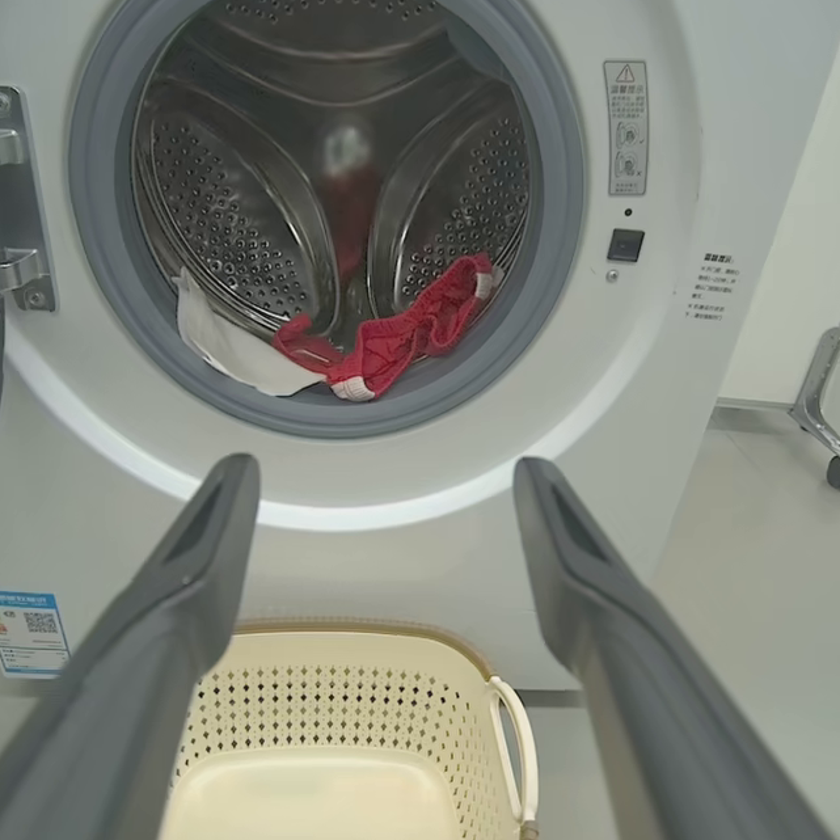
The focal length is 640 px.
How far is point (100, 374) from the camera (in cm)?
43.2
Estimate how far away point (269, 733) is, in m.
0.52
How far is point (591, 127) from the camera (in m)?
0.38
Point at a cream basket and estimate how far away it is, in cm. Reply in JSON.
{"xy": [341, 756], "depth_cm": 51.7}
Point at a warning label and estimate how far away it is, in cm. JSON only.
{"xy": [627, 71], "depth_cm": 35.7}
